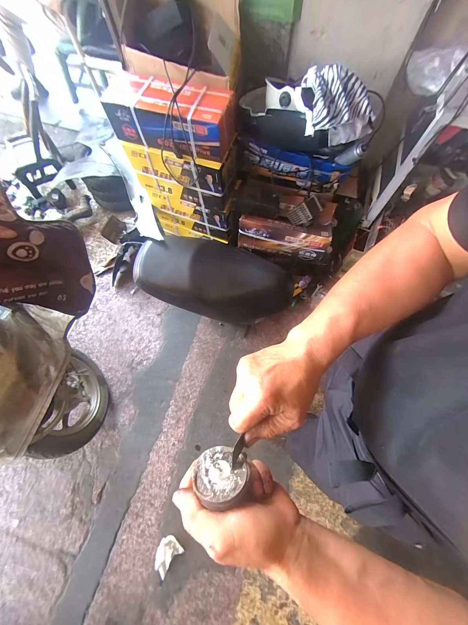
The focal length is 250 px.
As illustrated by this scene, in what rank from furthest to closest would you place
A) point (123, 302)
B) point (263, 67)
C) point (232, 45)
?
point (123, 302) → point (263, 67) → point (232, 45)

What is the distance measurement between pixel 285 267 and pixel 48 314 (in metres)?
1.017

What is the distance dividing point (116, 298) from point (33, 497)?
0.925 meters

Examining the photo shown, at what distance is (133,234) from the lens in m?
1.331

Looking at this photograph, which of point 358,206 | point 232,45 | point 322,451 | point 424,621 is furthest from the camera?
point 358,206

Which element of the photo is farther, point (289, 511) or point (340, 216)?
point (340, 216)

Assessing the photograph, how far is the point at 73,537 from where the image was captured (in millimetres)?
1009

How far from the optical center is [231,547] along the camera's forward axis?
0.202 metres

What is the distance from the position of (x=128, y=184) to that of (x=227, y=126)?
2.323 feet

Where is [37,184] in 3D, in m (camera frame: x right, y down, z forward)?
(-1.202, -0.779, 1.538)

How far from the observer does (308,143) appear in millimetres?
838

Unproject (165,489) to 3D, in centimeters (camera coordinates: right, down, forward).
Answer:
(-29.4, 76.1, 107.9)

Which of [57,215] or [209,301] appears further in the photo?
[57,215]

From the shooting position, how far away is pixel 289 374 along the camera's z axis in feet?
0.837

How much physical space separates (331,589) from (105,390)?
1.164 meters

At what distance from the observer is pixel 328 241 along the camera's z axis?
1.025m

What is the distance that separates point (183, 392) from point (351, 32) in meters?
1.444

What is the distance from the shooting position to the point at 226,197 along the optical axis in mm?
995

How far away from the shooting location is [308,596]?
0.203 metres

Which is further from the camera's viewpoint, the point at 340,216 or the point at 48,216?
the point at 48,216

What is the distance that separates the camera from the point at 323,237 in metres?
1.016

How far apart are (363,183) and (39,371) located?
1.667 meters

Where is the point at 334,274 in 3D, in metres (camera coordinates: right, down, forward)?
(0.526, -0.197, 1.318)
